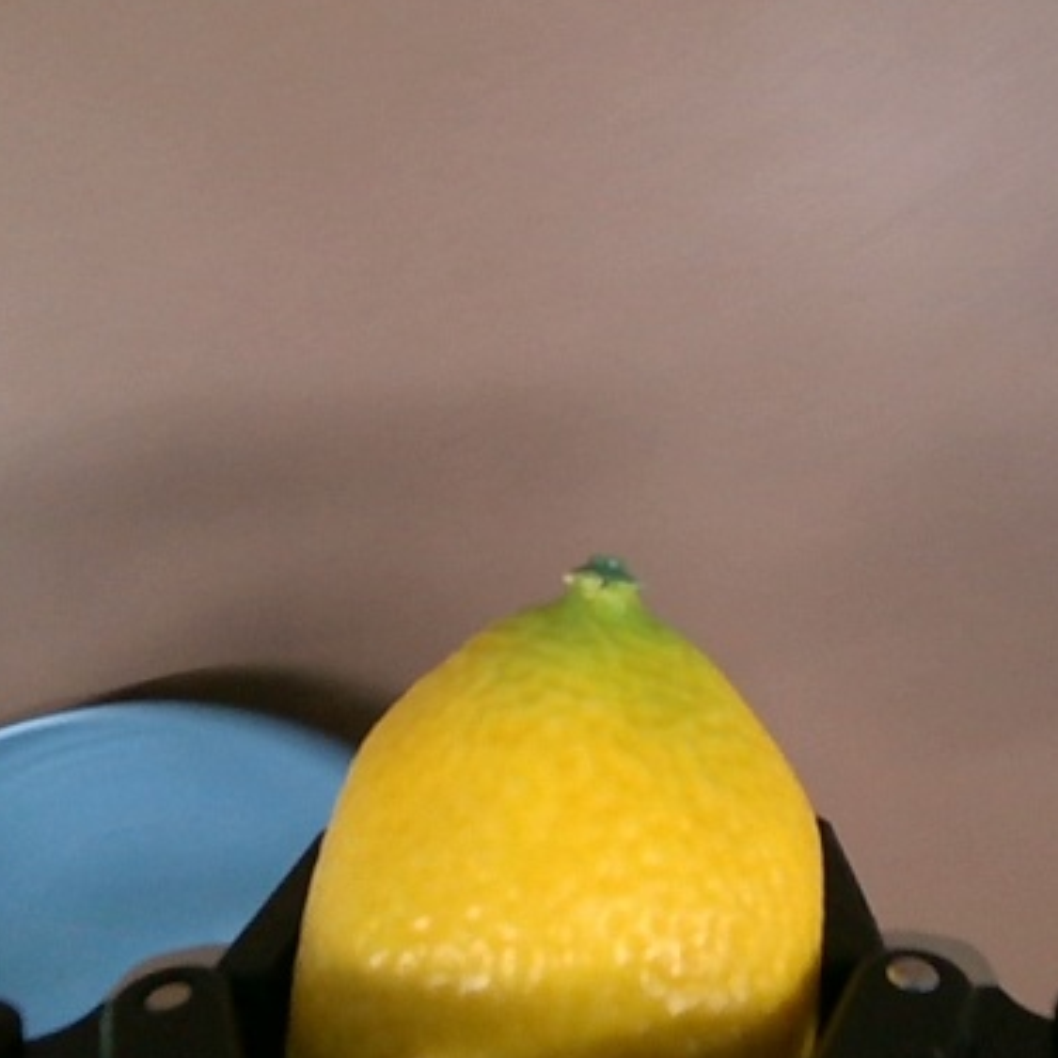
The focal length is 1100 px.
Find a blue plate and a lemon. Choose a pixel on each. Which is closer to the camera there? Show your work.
Blue plate: at (71, 847), depth ≈ 29.2 cm
Lemon: at (562, 918), depth ≈ 10.5 cm
Depths: 10.5 < 29.2
Closer: lemon
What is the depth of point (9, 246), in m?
0.278
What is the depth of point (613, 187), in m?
0.285
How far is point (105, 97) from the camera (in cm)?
27.4
